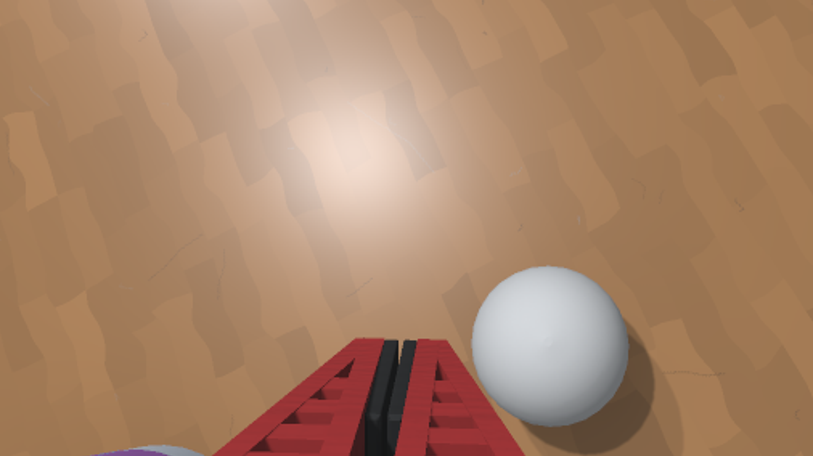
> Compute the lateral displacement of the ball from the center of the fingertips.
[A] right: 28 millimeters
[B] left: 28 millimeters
[A]
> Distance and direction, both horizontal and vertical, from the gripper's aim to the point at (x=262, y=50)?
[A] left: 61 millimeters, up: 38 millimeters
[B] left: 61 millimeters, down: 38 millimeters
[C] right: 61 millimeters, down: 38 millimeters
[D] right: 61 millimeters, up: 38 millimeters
[A]
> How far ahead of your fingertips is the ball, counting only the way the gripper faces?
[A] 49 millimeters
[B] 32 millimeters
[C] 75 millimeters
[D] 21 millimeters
[C]
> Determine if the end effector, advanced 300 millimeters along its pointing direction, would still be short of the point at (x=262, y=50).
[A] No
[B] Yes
[A]
